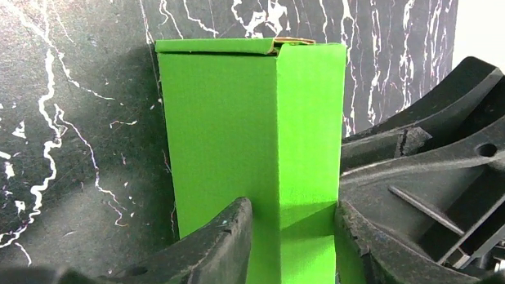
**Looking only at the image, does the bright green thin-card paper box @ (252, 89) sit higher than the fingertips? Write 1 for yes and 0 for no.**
1

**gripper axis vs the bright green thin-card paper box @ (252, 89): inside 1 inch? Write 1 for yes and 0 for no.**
0

